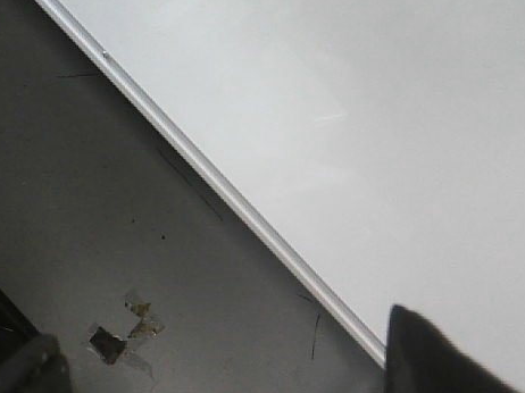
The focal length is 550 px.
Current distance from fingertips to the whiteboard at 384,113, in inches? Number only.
10.5

